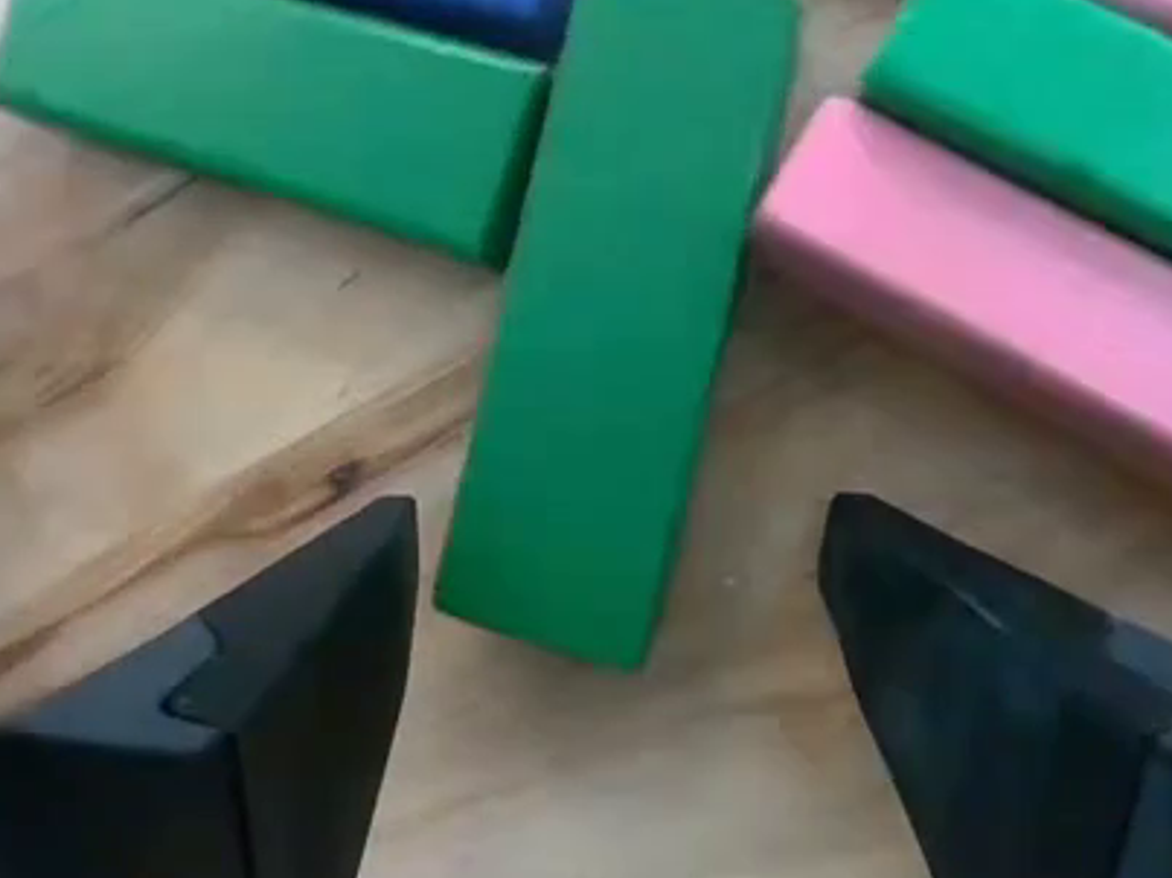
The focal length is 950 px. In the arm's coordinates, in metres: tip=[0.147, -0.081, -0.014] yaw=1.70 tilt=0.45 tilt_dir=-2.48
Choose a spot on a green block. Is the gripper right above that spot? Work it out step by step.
Green block: at (617, 312)
Going straight down, the gripper lands at: (640, 544)
Gap right in the image ≈ 0.000 m
Gap up in the image ≈ 0.025 m
Image right, in the arm's axes = (cos(yaw), sin(yaw)) = (cos(1.70), sin(1.70)) = (-0.129, 0.992)
Image up, in the arm's axes = (-sin(yaw), cos(yaw)) = (-0.992, -0.129)
Move = gap right × image right + gap up × image up = 0.000 × (-0.129, 0.992) + 0.025 × (-0.992, -0.129) = (-0.025, -0.003) m
Target = tip + move = (0.147, -0.081) + (-0.025, -0.003) = (0.122, -0.084) m
Distance to move = √((-0.025)² + (-0.003)²) = 0.025 m
Lined up (within 0.02 m)? 0.025 ≥ 0.02, so no
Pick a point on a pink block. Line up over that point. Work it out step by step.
Pink block: at (1071, 373)
Going straight down, the gripper lands at: (640, 544)
Gap right in the image ≈ 0.041 m
Gap up in the image ≈ 0.019 m
Image right, in the arm's axes = (cos(yaw), sin(yaw)) = (cos(1.70), sin(1.70)) = (-0.129, 0.992)
Image up, in the arm's axes = (-sin(yaw), cos(yaw)) = (-0.992, -0.129)
Move = gap right × image right + gap up × image up = 0.041 × (-0.129, 0.992) + 0.019 × (-0.992, -0.129) = (-0.024, 0.038) m
Target = tip + move = (0.147, -0.081) + (-0.024, 0.038) = (0.123, -0.043) m
Distance to move = √((-0.024)² + 0.038²) = 0.045 m
Already lined up (within 0.02 m)? 0.045 ≥ 0.02, so no
